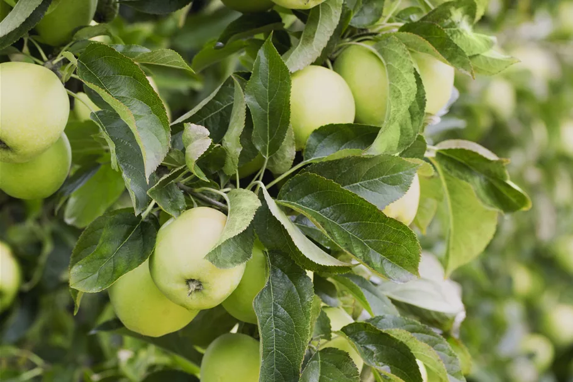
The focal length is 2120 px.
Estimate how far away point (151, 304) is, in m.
1.525
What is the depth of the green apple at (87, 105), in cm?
171.5
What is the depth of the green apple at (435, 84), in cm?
159.3
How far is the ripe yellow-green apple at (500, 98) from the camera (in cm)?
333.4
